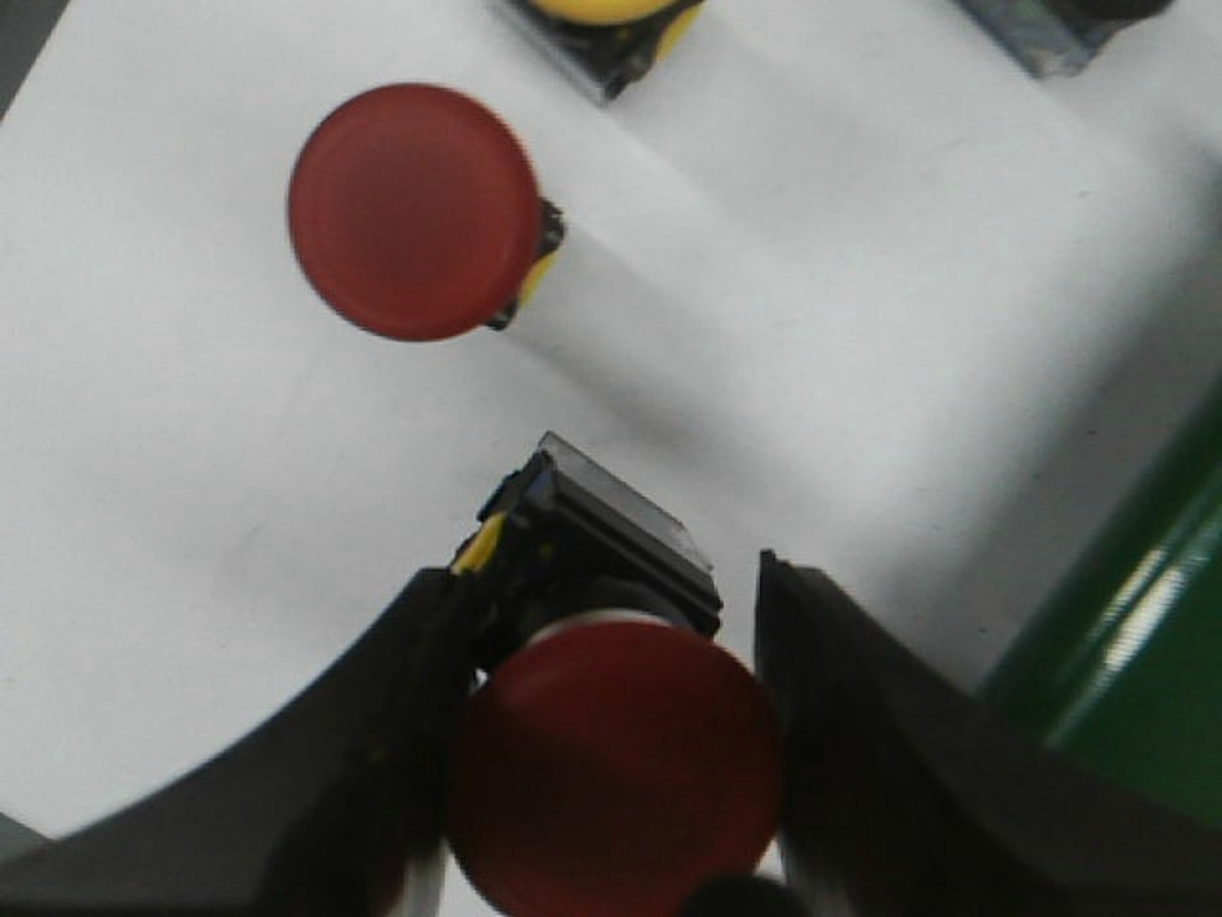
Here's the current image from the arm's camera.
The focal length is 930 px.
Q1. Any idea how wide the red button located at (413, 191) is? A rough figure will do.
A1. 4 centimeters.

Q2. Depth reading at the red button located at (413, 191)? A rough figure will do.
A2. 14 centimeters.

